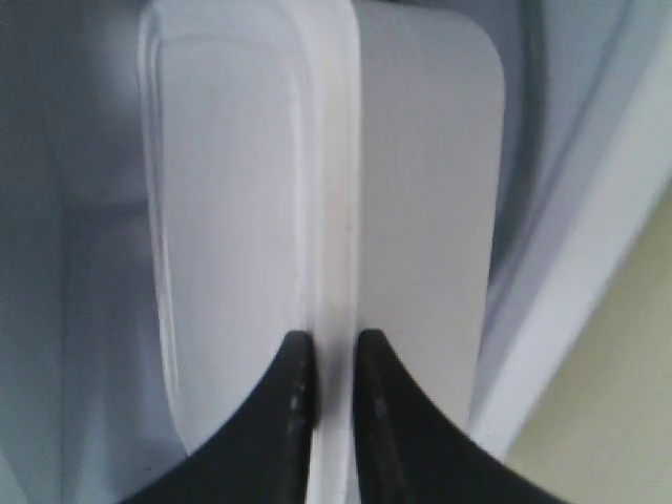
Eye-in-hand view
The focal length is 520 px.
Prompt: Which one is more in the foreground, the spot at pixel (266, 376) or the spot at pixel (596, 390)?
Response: The spot at pixel (266, 376)

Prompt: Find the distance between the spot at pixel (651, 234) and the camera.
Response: 176mm

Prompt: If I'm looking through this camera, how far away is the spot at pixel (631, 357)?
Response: 194mm

